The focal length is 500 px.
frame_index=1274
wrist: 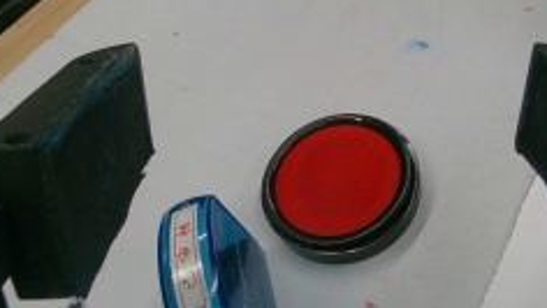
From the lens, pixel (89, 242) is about 0.084 m away.
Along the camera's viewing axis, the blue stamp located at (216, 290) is 0.157 m out.
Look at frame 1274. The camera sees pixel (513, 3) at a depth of 0.254 m.
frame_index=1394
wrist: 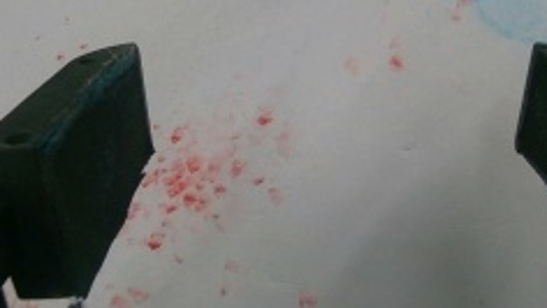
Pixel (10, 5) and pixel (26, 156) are 0.222 m apart.
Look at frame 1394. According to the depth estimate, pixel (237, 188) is 0.156 m from the camera.
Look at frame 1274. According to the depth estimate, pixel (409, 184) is 0.202 m from the camera.
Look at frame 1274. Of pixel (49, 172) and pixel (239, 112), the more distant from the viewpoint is pixel (239, 112).
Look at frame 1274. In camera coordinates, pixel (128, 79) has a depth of 0.099 m.
